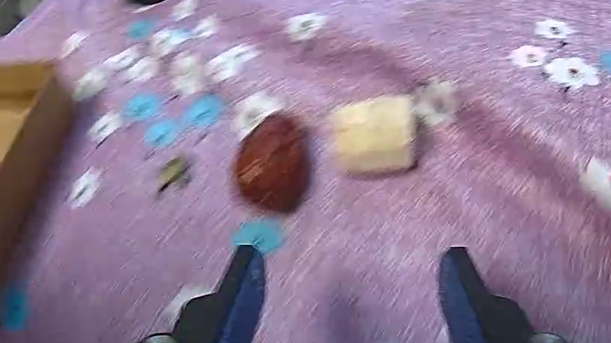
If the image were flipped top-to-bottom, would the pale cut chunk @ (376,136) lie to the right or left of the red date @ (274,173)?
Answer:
Right.
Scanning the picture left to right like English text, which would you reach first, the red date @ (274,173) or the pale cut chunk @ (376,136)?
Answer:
The red date.
